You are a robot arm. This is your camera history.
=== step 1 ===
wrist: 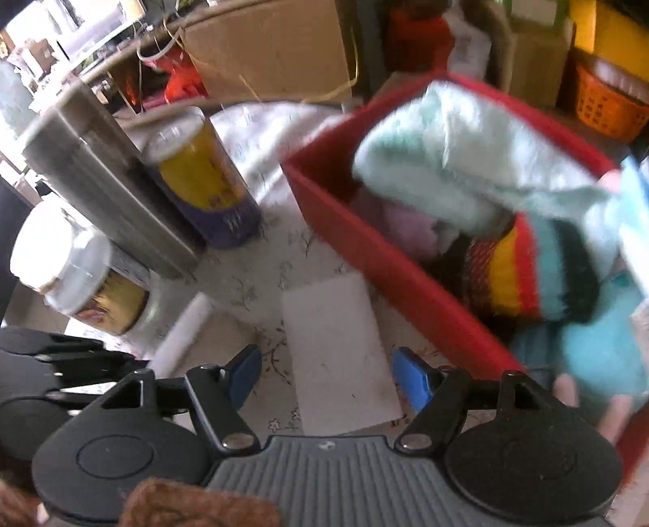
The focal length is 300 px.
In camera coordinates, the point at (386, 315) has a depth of 195 millimetres.
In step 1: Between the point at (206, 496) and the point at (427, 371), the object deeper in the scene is the point at (427, 371).
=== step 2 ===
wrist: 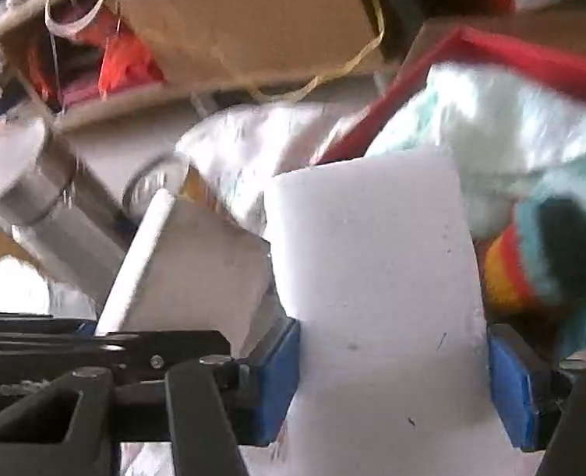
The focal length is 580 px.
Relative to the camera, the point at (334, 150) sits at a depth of 363 millimetres.
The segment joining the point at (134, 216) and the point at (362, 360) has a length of 250 millimetres.
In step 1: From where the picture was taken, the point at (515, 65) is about 362 millimetres away.
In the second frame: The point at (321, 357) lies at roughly 135 millimetres from the camera.
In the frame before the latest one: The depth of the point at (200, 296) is 161 millimetres.
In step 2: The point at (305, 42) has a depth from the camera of 760 millimetres.
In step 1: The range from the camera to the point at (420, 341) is 182 millimetres.
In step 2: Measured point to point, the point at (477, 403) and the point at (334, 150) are 253 millimetres apart.
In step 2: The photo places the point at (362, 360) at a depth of 133 millimetres.
